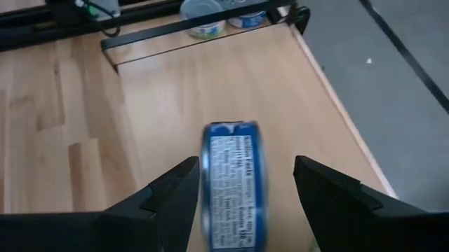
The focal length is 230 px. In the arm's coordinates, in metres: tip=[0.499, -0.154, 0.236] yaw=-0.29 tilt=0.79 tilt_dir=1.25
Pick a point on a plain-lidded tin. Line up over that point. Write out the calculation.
Plain-lidded tin: at (228, 197)
Going straight down, the gripper lands at: (248, 170)
Error right in the image ≈ -0.011 m
Error up in the image ≈ -0.014 m
Image right, in the arm's axes = (cos(yaw), sin(yaw)) = (cos(-0.29), sin(-0.29)) = (0.958, -0.286)
Image up, in the arm's axes = (-sin(yaw), cos(yaw)) = (0.286, 0.958)
Move = error right × image right + error up × image up = -0.011 × (0.958, -0.286) + (-0.014) × (0.286, 0.958) = (-0.015, -0.010) m
Target = tip + move = (0.499, -0.154) + (-0.015, -0.010) = (0.484, -0.164) m
Length of the move = √((-0.015)² + (-0.010)²) = 0.018 m
Lined up before moving (within 0.02 m)? 0.018 < 0.02, so yes
